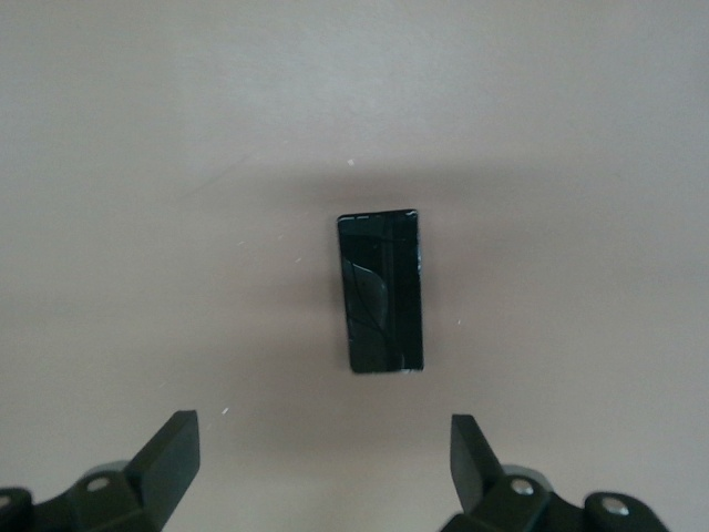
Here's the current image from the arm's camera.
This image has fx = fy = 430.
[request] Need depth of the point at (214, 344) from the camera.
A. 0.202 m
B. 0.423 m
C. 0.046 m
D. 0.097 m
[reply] B
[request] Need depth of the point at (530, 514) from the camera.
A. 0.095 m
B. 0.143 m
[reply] A
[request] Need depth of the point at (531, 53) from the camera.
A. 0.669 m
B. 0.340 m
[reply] B
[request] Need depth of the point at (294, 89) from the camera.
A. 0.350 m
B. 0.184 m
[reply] A
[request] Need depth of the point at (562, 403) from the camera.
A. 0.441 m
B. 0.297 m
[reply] A
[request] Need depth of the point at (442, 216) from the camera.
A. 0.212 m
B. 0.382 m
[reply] B
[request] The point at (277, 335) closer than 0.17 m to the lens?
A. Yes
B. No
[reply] B
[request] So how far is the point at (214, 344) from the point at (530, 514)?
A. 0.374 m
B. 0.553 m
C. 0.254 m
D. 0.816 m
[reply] A
